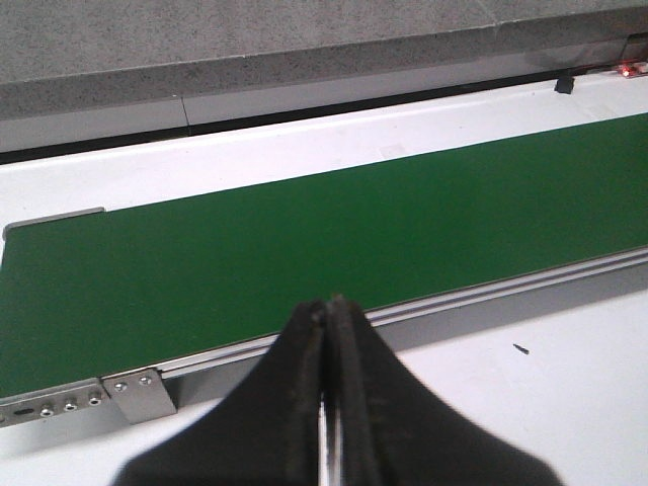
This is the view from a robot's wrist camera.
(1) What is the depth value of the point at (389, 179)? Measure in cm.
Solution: 44.5
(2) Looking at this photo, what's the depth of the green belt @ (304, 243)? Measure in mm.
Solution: 395
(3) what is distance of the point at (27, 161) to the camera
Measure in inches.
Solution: 22.0
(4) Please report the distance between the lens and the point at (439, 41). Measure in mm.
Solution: 573
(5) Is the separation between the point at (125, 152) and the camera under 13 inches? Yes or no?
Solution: No.
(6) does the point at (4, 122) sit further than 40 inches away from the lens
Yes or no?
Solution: No.
